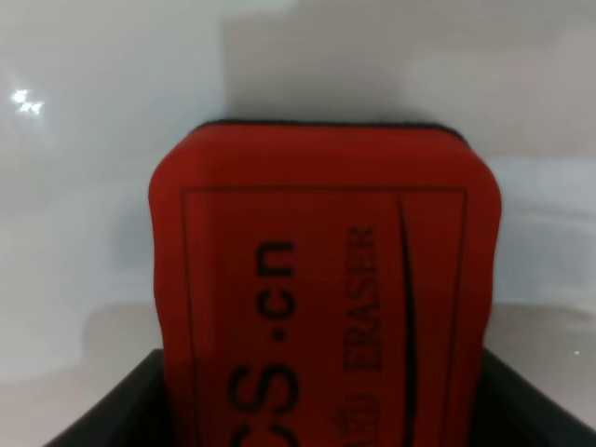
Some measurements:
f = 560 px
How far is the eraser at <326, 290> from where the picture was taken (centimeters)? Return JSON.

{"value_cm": 9}

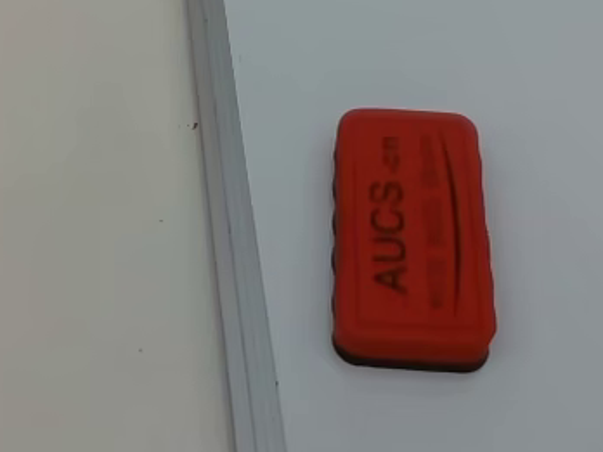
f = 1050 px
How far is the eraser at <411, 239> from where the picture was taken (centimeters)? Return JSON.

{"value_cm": 32}

